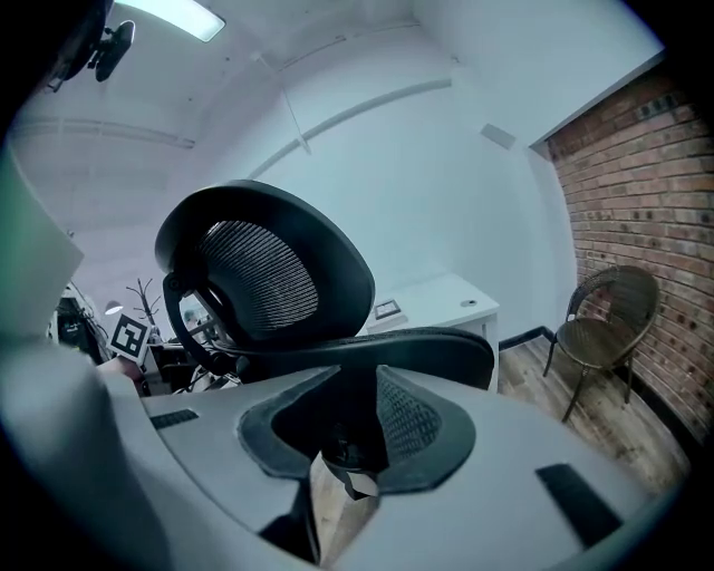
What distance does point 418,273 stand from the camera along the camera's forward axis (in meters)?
1.153

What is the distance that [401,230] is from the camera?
1.107 m

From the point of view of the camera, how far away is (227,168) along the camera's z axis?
4.151 ft

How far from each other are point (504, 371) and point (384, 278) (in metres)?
1.185

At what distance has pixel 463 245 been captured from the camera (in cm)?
102.7

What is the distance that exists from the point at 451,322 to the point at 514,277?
91.6 centimetres

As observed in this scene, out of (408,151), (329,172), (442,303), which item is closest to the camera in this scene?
(442,303)

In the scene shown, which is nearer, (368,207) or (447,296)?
(447,296)

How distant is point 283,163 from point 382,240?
1071 millimetres

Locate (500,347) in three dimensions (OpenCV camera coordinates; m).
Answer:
(1.197, 0.533, 1.129)

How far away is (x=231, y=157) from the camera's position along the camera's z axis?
4.019 ft

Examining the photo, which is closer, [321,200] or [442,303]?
[442,303]

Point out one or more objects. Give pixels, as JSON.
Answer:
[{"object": "backrest", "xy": [262, 274]}]

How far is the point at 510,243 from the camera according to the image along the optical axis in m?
0.929

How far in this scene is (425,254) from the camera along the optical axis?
1109 mm

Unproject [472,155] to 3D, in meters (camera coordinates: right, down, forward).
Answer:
(0.771, -0.879, 0.846)

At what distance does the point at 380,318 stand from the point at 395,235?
0.654 metres

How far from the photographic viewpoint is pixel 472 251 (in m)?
1.020
